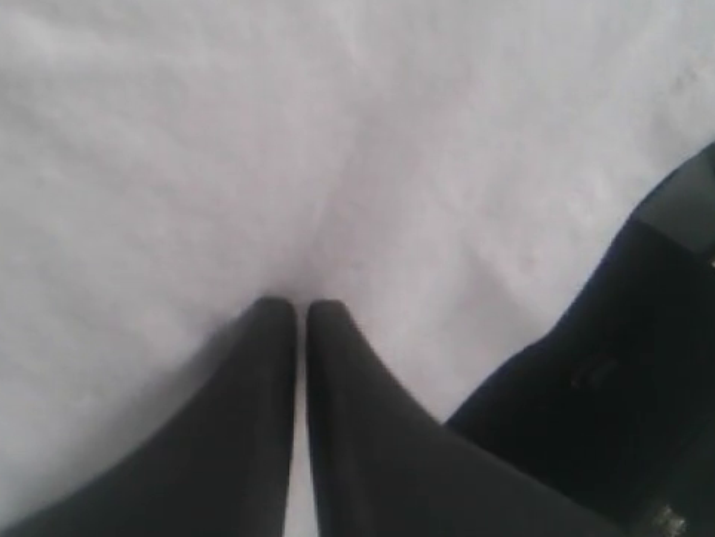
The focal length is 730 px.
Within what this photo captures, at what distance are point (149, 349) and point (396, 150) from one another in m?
0.055

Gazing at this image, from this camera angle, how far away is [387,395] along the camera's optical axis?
98 millimetres

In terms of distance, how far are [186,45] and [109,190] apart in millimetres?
23

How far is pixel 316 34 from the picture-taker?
0.352 feet

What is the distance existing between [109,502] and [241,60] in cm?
6.0

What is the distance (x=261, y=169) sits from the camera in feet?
0.372

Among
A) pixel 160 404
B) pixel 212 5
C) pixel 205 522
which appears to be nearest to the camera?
pixel 205 522

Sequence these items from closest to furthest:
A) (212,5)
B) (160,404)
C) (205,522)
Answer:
1. (205,522)
2. (212,5)
3. (160,404)

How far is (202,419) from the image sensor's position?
0.091 meters

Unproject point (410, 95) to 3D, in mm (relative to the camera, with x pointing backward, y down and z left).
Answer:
(-127, -30, -9)

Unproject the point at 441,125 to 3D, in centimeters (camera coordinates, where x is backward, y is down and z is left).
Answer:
(-13.5, -2.6, -1.5)

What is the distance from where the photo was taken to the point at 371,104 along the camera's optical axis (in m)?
0.123

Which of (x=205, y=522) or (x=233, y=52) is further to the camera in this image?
(x=233, y=52)

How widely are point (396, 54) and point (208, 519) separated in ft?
0.265

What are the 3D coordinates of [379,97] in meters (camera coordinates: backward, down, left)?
(-0.124, -0.029, -0.004)

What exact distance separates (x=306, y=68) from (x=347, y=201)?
2.9 centimetres

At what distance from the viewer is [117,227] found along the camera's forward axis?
102mm

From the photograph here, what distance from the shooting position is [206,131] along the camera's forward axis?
103 mm

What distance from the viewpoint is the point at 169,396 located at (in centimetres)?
12.2

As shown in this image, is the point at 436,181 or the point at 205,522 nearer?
the point at 205,522

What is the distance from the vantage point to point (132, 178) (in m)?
0.100

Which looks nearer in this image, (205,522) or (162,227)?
(205,522)

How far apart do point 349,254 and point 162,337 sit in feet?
0.127
